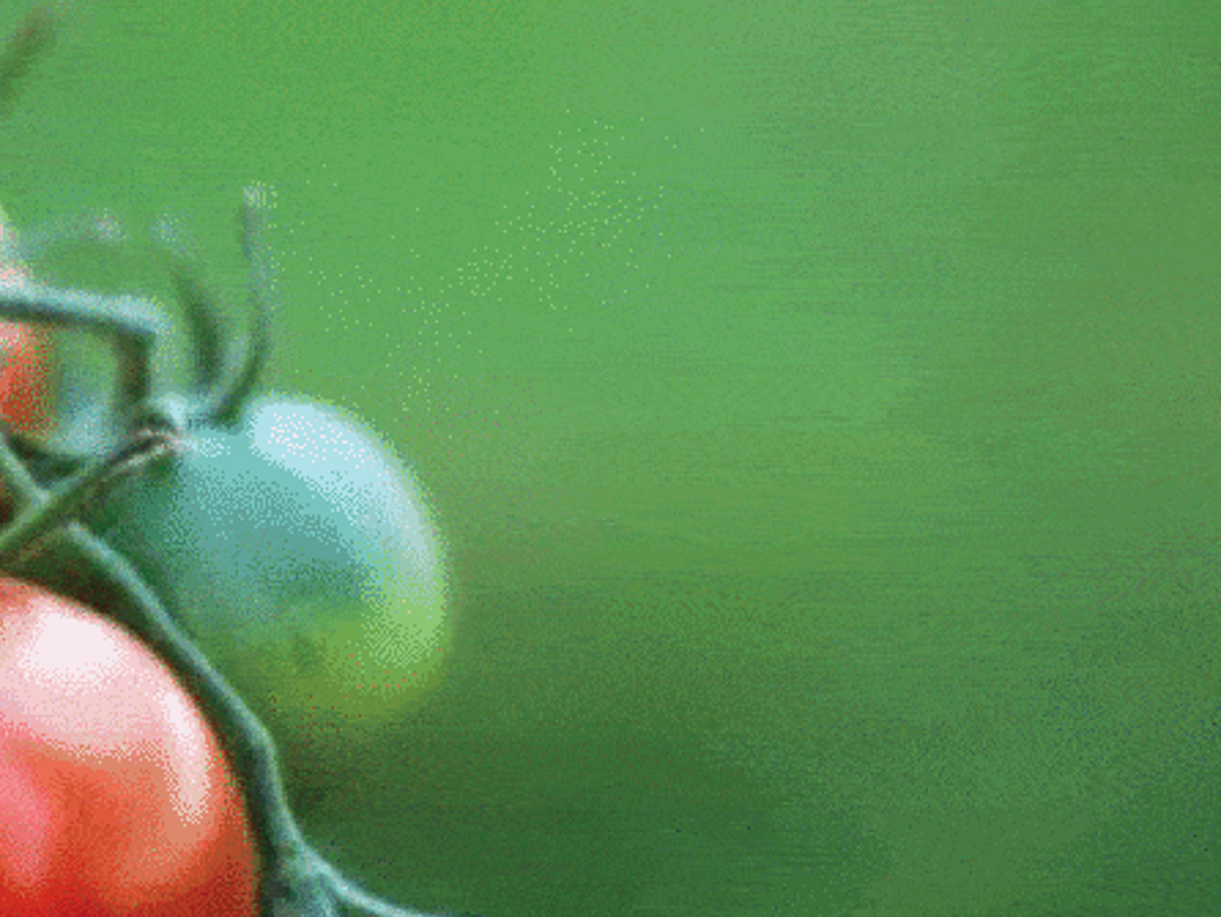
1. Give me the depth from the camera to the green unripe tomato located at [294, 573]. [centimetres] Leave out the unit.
46.6
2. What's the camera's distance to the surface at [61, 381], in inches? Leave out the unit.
19.7
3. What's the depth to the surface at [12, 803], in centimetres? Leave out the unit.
42.2
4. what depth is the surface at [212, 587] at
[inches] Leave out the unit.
18.2
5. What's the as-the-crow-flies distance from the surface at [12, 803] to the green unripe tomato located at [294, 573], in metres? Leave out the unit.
0.052
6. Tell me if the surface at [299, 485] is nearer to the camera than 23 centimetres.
No
